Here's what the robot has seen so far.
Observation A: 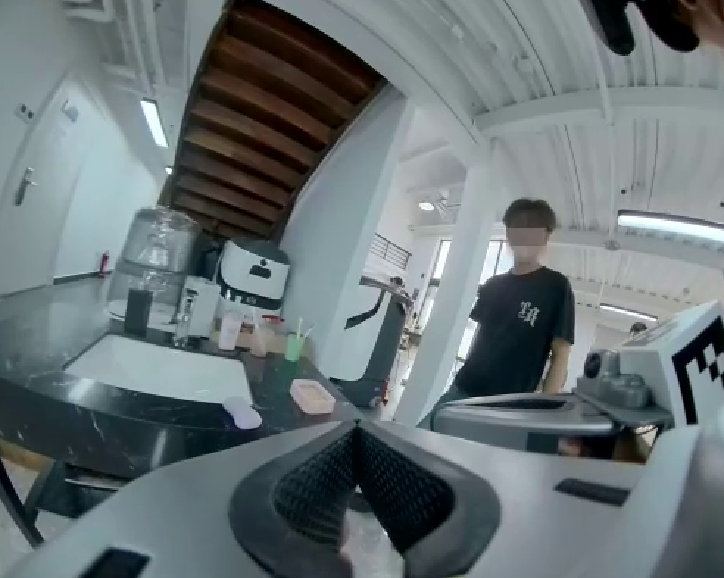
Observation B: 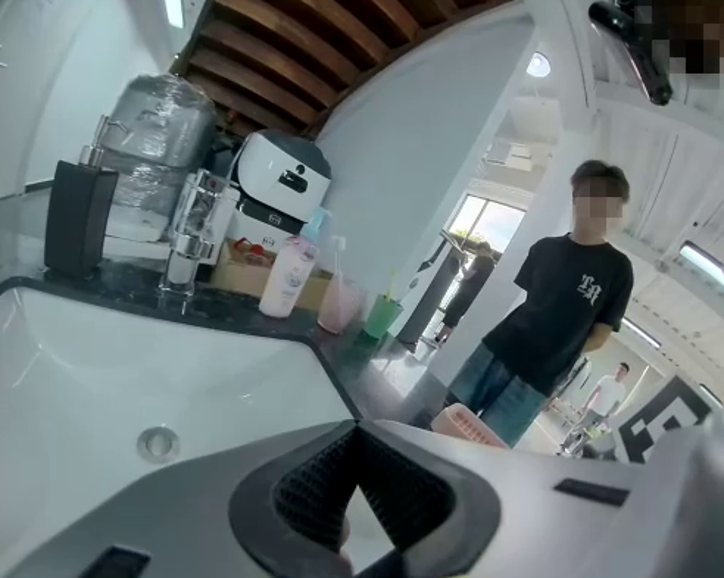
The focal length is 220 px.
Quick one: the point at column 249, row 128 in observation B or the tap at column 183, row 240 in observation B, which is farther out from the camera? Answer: The point at column 249, row 128 in observation B.
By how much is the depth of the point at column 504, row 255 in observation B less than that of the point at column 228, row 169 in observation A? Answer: 1.7 feet.
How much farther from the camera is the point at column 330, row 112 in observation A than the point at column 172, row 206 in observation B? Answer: 2.3 feet.
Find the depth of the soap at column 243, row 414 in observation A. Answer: Approximately 1.2 feet.
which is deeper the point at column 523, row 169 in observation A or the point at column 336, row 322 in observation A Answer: The point at column 523, row 169 in observation A.
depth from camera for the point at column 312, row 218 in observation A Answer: Approximately 6.7 feet.
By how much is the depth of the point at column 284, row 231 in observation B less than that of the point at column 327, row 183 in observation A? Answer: 2.6 feet.
